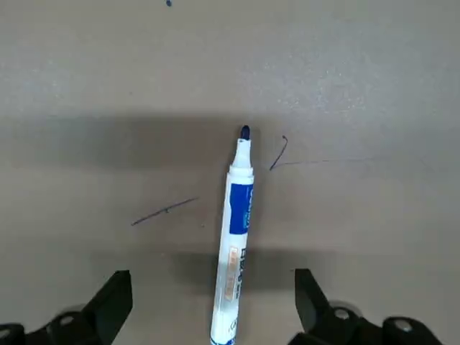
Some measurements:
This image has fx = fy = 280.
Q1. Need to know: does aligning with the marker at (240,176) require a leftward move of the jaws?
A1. Nope.

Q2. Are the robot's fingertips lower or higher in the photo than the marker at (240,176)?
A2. Lower.

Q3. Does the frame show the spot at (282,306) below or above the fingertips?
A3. Below.

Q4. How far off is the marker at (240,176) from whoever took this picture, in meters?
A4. 0.15 meters.

